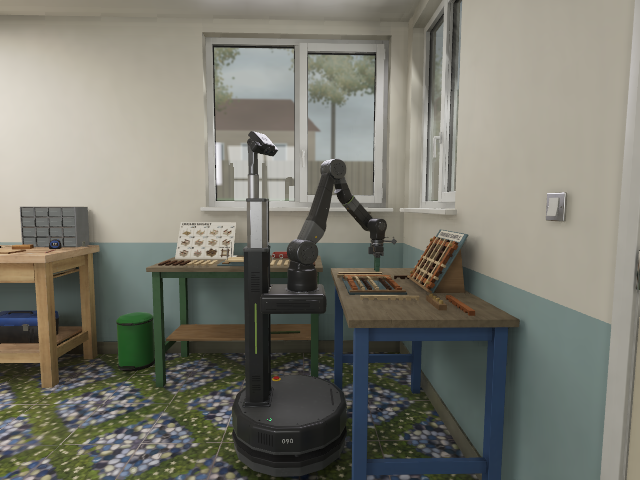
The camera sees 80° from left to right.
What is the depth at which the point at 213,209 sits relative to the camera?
296.3 centimetres

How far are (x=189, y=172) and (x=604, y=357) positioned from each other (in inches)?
109.73

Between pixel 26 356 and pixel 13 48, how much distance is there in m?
2.26

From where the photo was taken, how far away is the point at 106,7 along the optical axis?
2742mm

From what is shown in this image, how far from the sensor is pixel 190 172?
117.79 inches

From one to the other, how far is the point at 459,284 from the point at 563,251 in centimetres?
63.6

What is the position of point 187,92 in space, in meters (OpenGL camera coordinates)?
(-1.015, 1.130, -2.938)

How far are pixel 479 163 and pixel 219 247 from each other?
6.227 ft

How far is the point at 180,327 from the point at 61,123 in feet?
5.92

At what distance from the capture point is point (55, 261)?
8.441 ft

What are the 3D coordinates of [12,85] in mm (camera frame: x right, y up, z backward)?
(-2323, 1167, -2898)

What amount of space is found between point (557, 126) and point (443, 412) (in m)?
1.61

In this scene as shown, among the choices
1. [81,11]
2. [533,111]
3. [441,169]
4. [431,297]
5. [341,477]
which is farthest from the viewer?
[81,11]

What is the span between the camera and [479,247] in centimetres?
170.8

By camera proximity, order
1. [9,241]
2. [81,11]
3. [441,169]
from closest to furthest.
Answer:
1. [441,169]
2. [81,11]
3. [9,241]

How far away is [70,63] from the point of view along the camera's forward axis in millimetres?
2896

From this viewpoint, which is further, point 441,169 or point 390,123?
point 390,123

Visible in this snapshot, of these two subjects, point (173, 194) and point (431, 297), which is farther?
point (173, 194)

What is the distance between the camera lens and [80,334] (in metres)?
2.87

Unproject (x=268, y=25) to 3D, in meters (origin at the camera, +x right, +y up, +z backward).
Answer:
(-0.391, 1.628, -2.912)

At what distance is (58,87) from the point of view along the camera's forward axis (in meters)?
2.91

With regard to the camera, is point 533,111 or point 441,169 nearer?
point 533,111

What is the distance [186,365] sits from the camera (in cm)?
287.1
